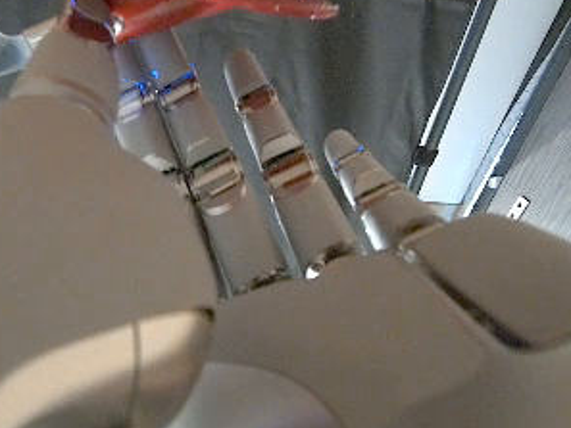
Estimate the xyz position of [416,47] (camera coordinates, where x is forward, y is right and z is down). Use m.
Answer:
(0.624, 0.176, -0.217)

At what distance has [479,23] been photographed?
2.068 feet

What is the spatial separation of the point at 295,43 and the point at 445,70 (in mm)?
229

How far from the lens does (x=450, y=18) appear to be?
615mm

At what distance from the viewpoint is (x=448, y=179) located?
1.91m

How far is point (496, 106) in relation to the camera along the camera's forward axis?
1.79 meters

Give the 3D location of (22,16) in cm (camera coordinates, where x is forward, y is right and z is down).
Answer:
(42.1, -29.6, -20.5)

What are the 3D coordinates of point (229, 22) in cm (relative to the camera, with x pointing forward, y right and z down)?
(52.2, -7.2, -22.5)

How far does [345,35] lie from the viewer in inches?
23.09

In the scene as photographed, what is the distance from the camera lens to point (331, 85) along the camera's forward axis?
2.010ft

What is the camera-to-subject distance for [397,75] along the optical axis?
0.64 metres

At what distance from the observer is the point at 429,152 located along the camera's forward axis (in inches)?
27.83

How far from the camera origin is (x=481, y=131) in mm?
1830
